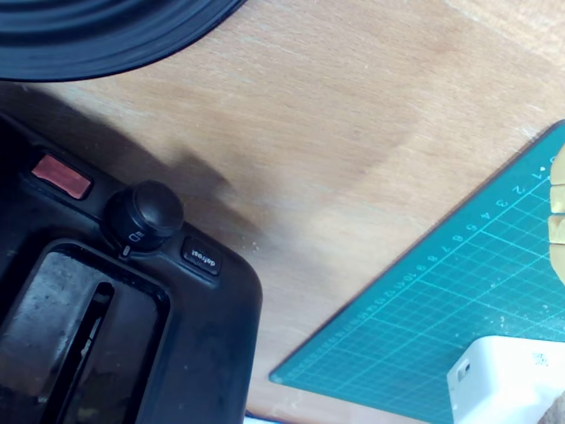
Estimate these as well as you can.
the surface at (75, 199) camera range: 22.5 cm
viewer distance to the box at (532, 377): 36.9 cm
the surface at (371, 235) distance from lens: 31.8 cm
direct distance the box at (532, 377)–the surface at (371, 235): 20.3 cm
